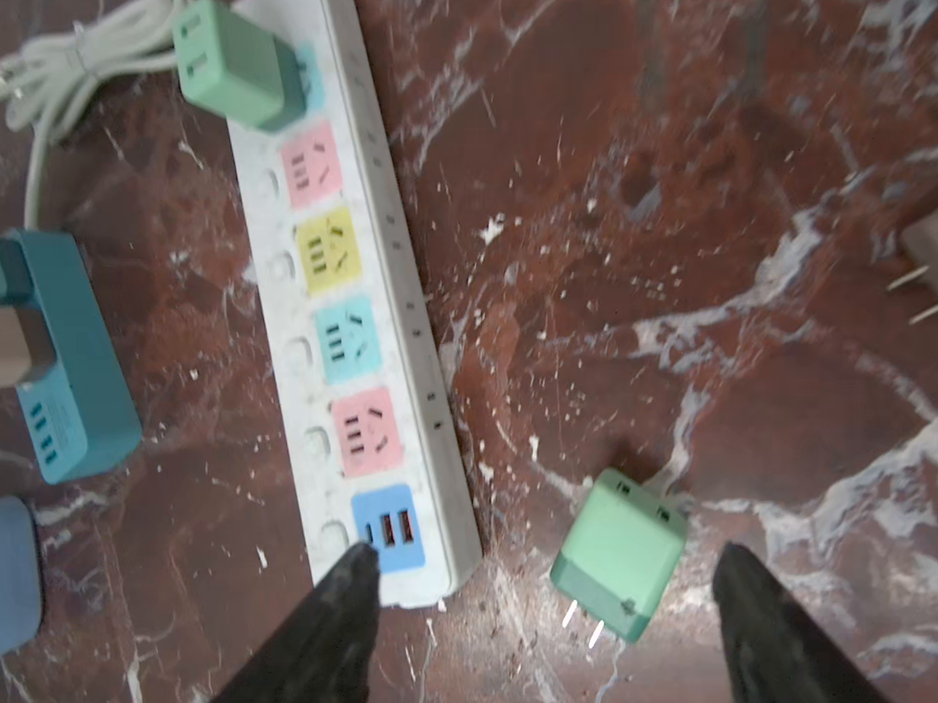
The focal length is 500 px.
Query: If you rotated the image a half turn, which side of the green plug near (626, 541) would the white plastic power strip be on, right or left? Answer in JSON.
Result: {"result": "right"}
Query: Within the frame, could more equal-width items be lined up side by side to the left of the green plug than to its right? Answer in JSON.
Result: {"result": "yes"}
Query: Placing a thin print of this photo face up on a lightbox and looking down, which side would the white plastic power strip appear on: left or right? Answer in JSON.
Result: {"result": "left"}
Query: A scan reads the image's pixels row by row starting from the bottom. Which does it reach first, the green plug or the white plastic power strip? Answer in JSON.
Result: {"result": "the green plug"}
